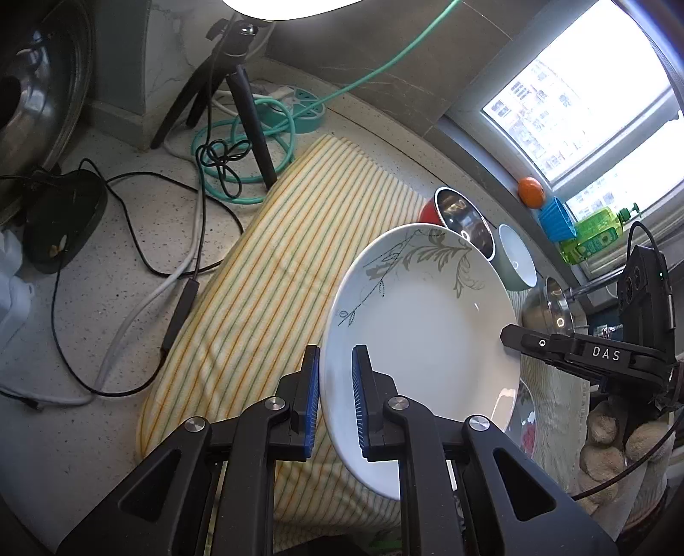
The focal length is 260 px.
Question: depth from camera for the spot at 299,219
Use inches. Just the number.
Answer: 10.2

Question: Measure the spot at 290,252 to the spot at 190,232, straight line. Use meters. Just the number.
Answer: 0.112

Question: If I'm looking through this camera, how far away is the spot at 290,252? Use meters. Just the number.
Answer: 0.243

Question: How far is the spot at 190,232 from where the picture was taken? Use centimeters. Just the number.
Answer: 23.9

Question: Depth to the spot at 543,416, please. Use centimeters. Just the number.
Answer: 33.2

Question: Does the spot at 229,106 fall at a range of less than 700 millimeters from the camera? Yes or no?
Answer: yes

